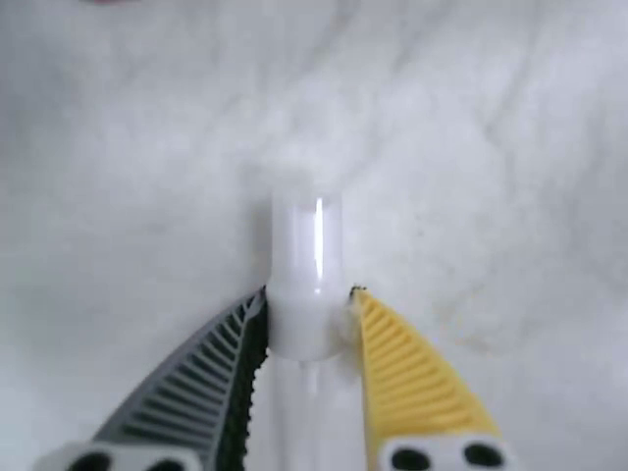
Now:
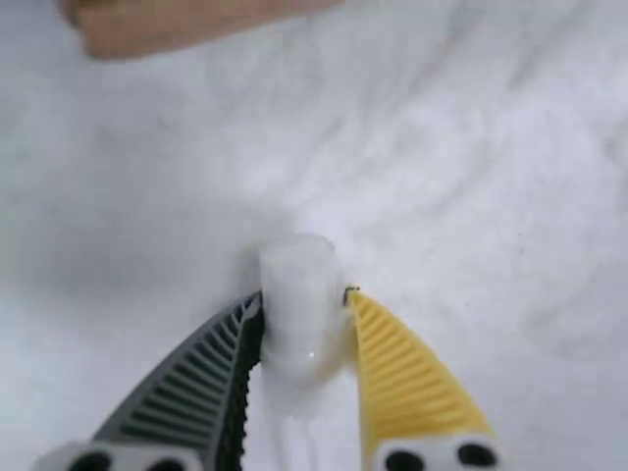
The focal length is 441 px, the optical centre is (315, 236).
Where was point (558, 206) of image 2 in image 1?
[453, 197]
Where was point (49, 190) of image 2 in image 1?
out of view
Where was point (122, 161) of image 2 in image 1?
[36, 139]
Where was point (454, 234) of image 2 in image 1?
[359, 222]
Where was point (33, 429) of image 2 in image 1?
out of view
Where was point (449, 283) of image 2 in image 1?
[357, 272]
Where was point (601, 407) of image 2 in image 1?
[515, 408]
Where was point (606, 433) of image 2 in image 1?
[524, 437]
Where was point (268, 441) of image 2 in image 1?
hidden
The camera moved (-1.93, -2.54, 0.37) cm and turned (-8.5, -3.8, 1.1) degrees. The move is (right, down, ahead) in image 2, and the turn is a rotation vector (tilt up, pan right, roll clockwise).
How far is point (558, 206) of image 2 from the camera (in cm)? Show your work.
Same point in image 1: (453, 197)
Lens distortion: small
With the camera's turn undone = (453, 197) rotated by (8.5, 3.8, -1.1) degrees = (488, 125)
Disparity in y = 125 − 206 = -81 px
Pixels from centre = 125 − 236 = -111 px
Depth = (focal length × move down − pixels from centre × move ahead) / disparity = (441 × (-2.54) − (-111) × 0.37) / (-81) = (-1120.14 − (-41.07)) / (-81) = -1079.07 / (-81) = 13.3 cm
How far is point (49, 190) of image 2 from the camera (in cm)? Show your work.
Same point in image 1: out of view, so can't triangulate
Depth by eye ≈ 13.2 cm
